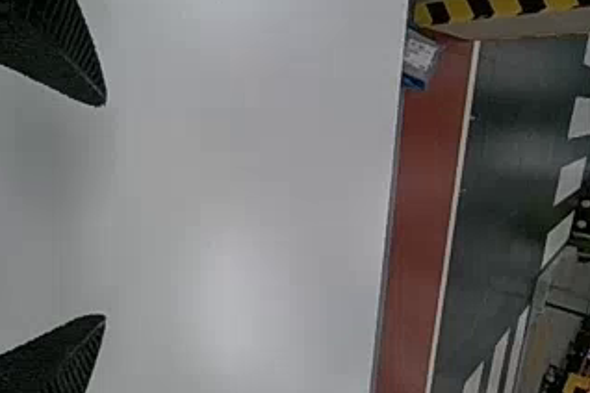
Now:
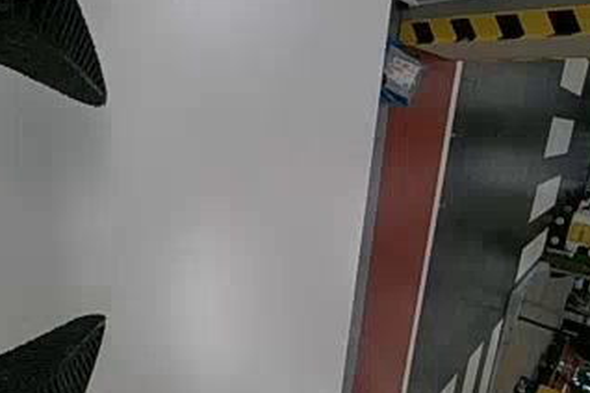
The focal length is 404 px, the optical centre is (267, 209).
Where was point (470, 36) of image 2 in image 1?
[487, 13]
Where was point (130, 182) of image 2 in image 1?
[158, 145]
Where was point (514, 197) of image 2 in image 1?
[537, 181]
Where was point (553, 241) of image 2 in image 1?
[580, 225]
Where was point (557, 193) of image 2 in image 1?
[582, 176]
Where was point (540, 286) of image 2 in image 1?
[567, 271]
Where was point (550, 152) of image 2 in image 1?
[574, 134]
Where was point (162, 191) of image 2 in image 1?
[189, 155]
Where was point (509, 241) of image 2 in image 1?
[533, 227]
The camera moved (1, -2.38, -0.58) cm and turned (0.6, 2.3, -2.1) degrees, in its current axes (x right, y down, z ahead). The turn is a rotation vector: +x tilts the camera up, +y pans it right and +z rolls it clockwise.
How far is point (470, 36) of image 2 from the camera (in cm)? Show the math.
Same point in image 1: (487, 13)
Lens distortion: small
With the camera's turn undone = (487, 13) rotated by (-0.6, -2.3, 2.1) degrees = (472, 30)
Disparity in y = 30 - 36 = -6 px, too small to triangulate
Depth by eye ≈ 183.0 cm
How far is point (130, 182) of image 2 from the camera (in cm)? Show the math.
Same point in image 1: (158, 145)
Lens distortion: small
With the camera's turn undone = (158, 145) rotated by (-0.6, -2.3, 2.1) degrees = (143, 144)
Disparity in y = 144 - 182 = -38 px
Pixels from centre = 144 - 209 = -65 px
Depth = (focal length · move down - pixels from centre · move ahead) / disparity = (404 · (-2.38) - (-65) · (-0.58)) / (-38) = (-961.52 - 37.7) / (-38) = -999.22 / (-38) = 26.3 cm
